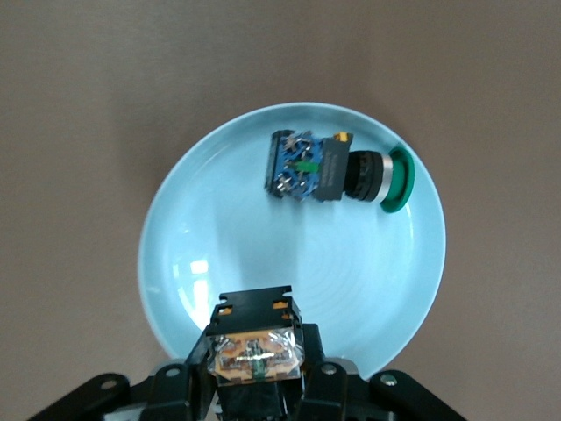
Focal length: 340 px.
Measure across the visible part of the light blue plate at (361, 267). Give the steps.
Real span ~ 18.0 cm
Edge pixels: (146, 219), (445, 251)
Span in pixels = sqrt((445 - 146)**2 + (251 - 219)**2) = 301 px
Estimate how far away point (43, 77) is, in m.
0.171
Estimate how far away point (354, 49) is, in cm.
19.8
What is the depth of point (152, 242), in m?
0.185
